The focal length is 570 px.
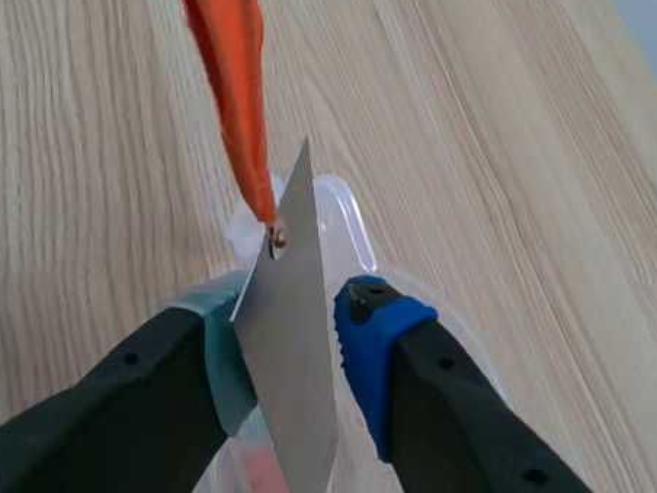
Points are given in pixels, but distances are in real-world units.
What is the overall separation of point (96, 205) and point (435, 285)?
0.522 feet

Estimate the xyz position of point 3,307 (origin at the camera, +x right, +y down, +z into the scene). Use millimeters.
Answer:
(-118, 22, 210)

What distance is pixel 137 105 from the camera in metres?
0.271

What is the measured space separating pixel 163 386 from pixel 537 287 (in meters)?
0.260

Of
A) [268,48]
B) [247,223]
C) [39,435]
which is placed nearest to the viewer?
[39,435]

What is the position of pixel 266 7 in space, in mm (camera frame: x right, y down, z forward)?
(-35, -135, 332)

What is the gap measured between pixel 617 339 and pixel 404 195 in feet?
0.480

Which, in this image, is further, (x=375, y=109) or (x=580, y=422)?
(x=375, y=109)

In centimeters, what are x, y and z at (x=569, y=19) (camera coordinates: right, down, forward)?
(19.3, -18.2, 45.4)

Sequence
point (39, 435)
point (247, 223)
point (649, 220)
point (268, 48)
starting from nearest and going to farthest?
point (39, 435), point (247, 223), point (268, 48), point (649, 220)

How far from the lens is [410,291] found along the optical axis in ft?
0.905

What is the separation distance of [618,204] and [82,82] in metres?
0.322

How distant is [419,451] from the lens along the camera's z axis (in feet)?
0.275

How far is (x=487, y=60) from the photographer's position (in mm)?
386

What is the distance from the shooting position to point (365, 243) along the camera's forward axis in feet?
0.914

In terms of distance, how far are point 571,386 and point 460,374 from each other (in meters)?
0.236

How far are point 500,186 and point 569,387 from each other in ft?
0.398

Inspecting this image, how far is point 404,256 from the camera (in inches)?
11.21

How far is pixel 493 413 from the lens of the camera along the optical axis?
0.233 ft

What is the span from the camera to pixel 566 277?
31.9 centimetres

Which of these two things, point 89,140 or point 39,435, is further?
point 89,140

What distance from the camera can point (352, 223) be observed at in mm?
281

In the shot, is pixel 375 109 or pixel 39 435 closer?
pixel 39 435
